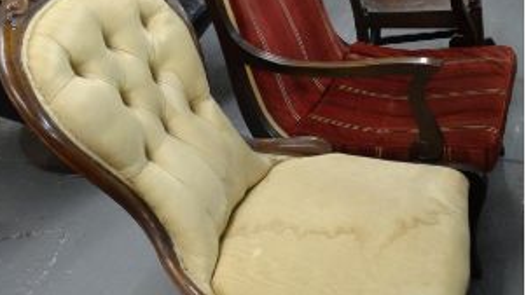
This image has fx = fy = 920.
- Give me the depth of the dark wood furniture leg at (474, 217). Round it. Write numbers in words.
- Two hundred four centimetres
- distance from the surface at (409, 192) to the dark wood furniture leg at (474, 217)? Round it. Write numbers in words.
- Thirty-one centimetres
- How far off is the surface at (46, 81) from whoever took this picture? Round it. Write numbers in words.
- One hundred fifty-eight centimetres
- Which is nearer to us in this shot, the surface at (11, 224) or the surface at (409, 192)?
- The surface at (409, 192)
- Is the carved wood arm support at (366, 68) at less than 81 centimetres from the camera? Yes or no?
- No
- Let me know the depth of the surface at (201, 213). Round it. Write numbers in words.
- One hundred seventy-two centimetres
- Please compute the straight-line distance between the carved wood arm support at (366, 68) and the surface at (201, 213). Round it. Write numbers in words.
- Forty-nine centimetres
